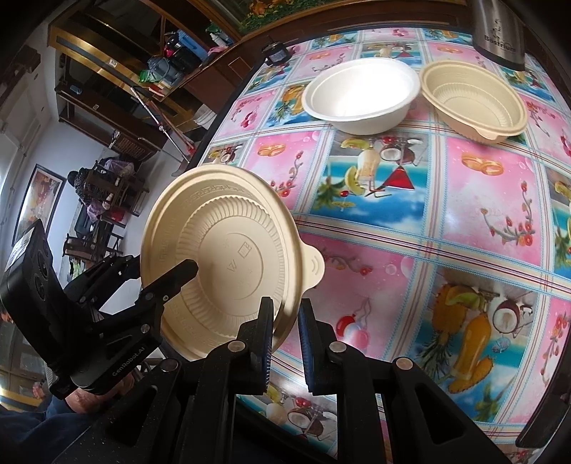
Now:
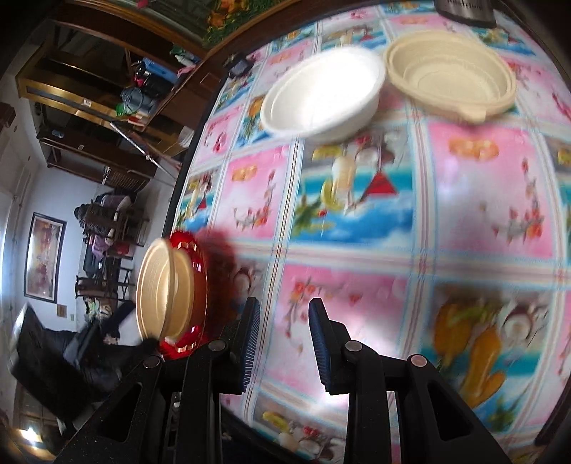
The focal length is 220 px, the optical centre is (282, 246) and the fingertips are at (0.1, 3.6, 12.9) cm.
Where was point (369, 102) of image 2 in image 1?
[400, 109]
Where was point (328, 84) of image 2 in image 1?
[365, 87]
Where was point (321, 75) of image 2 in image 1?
[361, 77]
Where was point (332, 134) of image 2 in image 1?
[362, 129]
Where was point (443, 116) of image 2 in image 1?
[461, 133]
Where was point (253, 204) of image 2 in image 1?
[277, 177]
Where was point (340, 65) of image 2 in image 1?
[380, 72]
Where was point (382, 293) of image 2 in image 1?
[390, 270]
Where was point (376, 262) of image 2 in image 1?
[388, 242]
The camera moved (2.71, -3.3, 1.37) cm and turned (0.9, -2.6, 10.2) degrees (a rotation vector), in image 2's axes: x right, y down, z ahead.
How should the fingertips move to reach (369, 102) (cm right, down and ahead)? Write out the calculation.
Match in image 1: (400, 109)
Lens distortion: too large to triangulate
Depth by eye ≈ 13.9 cm
Right of the camera ≈ 7.0 cm
Down from the camera ≈ -11.6 cm
Offset = (right, down, depth) - fingertips = (7.0, -11.6, 13.9) - (0.1, 3.6, 12.9) = (6.9, -15.2, 1.0) cm
Between the fingers? no
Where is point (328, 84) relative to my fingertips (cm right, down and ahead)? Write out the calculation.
Match in image 1: (365, 87)
Lens distortion: too large to triangulate
Depth by eye ≈ 21.4 cm
Right of the camera ≈ 5.8 cm
Down from the camera ≈ -20.2 cm
Offset = (right, down, depth) - fingertips = (5.8, -20.2, 21.4) - (0.1, 3.6, 12.9) = (5.7, -23.8, 8.5) cm
Between the fingers? no
